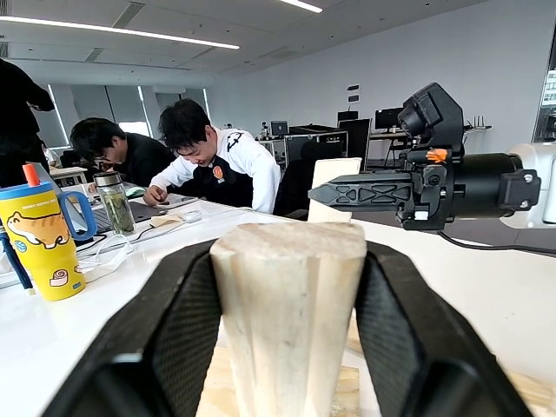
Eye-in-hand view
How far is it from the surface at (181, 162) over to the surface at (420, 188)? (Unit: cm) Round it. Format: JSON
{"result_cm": 124}
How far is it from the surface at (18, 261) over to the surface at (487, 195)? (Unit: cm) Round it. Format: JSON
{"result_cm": 70}
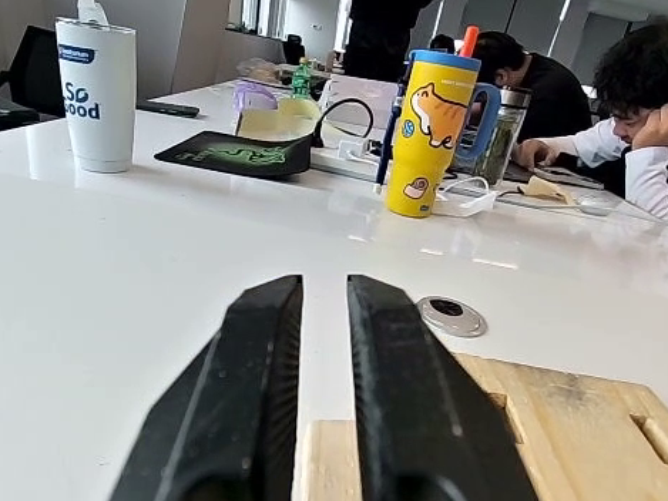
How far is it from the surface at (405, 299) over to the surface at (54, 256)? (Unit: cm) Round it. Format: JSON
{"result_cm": 35}
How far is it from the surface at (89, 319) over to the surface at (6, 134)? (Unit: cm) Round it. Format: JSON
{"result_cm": 51}
